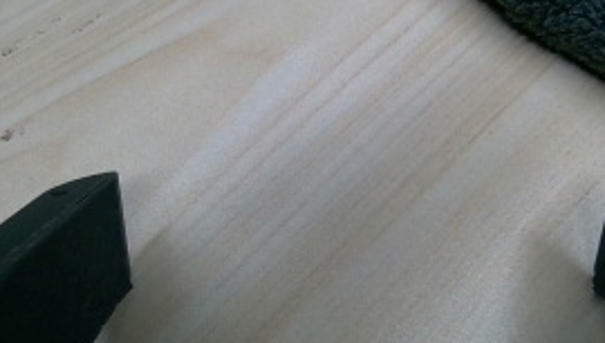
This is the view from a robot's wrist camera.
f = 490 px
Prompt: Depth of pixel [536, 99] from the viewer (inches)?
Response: About 4.5 inches.

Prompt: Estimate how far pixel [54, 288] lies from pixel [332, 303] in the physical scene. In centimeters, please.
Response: About 5.0 centimeters.

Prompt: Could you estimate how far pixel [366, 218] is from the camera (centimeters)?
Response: About 10.3 centimeters.

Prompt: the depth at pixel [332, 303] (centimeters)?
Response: About 9.6 centimeters.

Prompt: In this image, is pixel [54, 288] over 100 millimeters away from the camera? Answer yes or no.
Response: No.

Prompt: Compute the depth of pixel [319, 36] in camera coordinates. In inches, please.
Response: About 4.9 inches.

